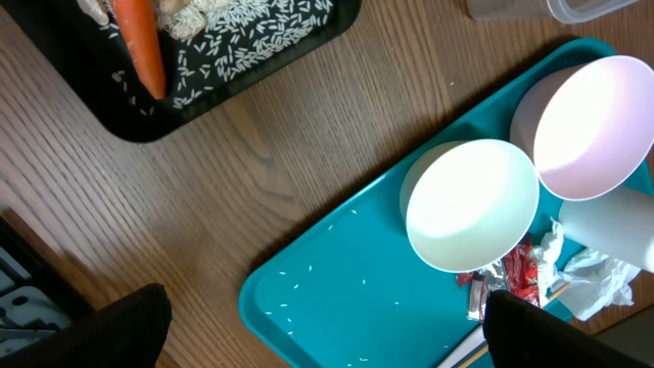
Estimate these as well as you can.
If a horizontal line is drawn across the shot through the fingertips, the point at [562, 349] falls below it.
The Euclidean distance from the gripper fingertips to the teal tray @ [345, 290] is 9.7 in.
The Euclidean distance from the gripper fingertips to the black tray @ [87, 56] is 9.4 in.
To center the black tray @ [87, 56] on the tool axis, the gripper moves 6.4 in to the left and 2.1 in up.
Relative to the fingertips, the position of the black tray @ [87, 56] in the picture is higher.
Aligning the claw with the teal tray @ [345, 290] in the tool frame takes 0.7 in to the right and 6.6 in down.
